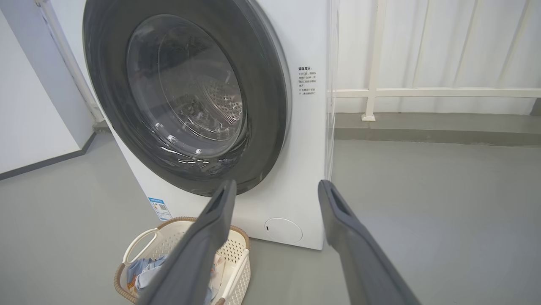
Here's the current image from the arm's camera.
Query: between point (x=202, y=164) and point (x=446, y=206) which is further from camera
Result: point (x=446, y=206)
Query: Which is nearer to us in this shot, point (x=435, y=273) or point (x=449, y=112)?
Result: point (x=435, y=273)
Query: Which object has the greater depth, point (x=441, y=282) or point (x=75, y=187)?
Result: point (x=75, y=187)
